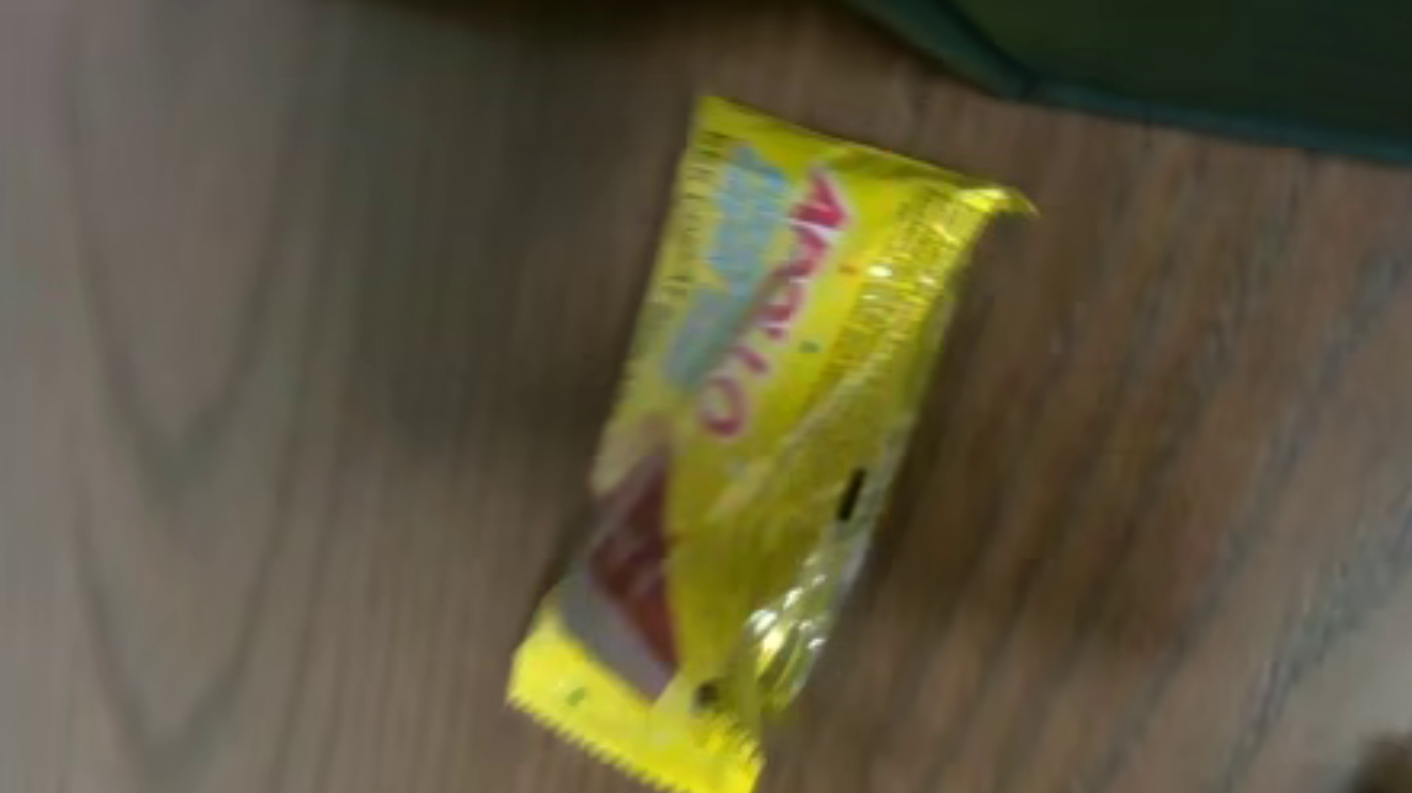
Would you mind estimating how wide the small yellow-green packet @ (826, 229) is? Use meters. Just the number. 0.047
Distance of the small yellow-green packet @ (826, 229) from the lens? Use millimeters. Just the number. 144
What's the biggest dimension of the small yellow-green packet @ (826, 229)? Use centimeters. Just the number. 11.0
